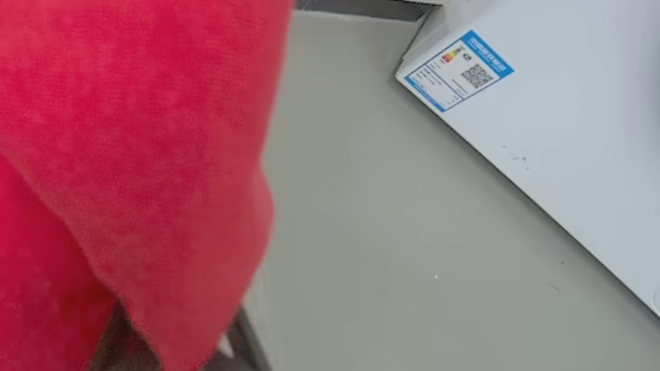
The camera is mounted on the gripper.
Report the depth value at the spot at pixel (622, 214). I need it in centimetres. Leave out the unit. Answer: 81.6
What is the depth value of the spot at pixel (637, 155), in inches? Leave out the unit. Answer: 30.5
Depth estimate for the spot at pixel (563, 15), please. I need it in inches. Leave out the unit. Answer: 31.8
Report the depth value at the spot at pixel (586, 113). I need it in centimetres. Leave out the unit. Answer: 77.7
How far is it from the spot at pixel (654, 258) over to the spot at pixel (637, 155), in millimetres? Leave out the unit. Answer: 146
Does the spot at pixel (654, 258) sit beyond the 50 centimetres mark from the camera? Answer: Yes.
